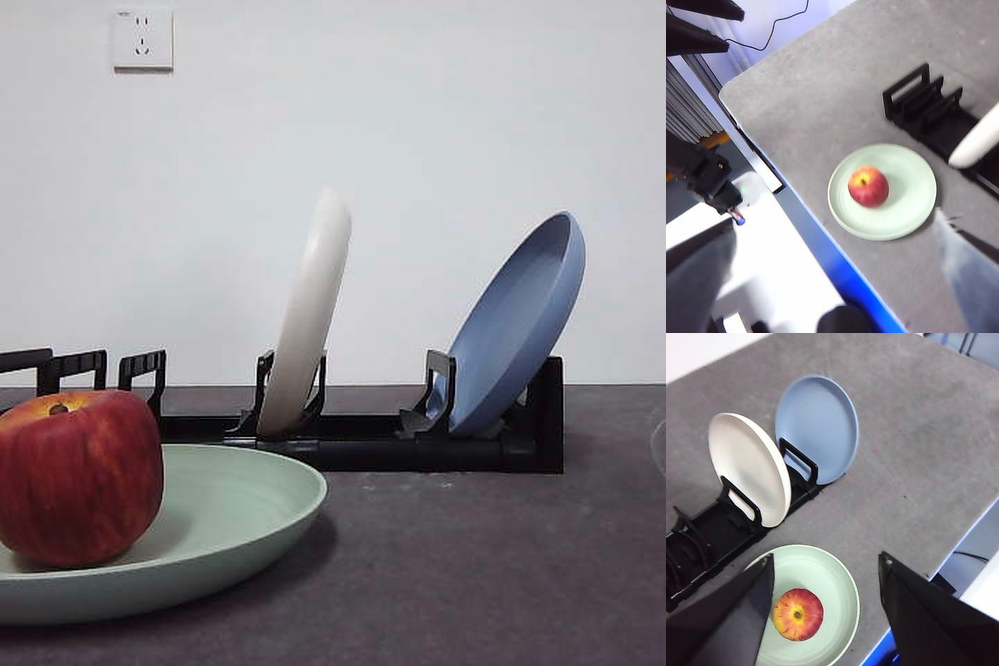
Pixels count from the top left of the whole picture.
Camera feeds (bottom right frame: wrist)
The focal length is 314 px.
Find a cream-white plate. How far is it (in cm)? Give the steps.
Pixel: (748, 468)
Edges: (720, 413), (781, 520)
Size in the image = √((781 - 720)² + (520 - 413)²) = 123 px
Physical size ≈ 19.5 cm
Distance from the camera = focal length × physical size / size in the image = 314 × 19.5 / 123 = 49.8 cm
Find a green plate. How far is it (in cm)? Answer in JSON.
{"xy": [832, 575], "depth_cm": 52.4}
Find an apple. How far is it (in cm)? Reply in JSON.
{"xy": [799, 614], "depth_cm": 42.9}
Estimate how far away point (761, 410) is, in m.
0.757
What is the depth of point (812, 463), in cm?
56.3
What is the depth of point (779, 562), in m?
0.533
